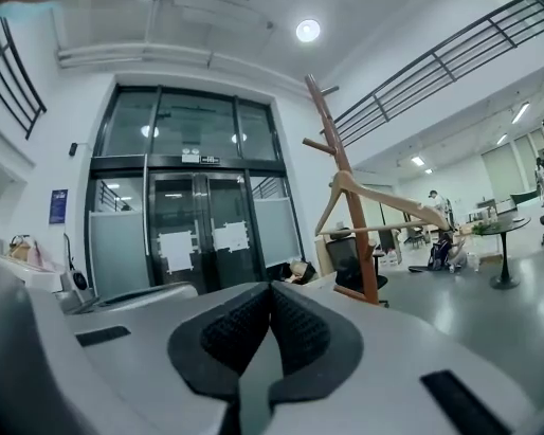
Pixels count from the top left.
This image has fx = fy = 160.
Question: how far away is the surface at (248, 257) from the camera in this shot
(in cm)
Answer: 276.3

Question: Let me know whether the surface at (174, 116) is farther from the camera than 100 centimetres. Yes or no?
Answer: yes

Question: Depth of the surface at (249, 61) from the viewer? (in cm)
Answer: 277.1

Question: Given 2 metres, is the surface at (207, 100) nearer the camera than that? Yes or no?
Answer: no

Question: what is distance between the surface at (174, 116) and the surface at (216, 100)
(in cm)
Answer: 115.4

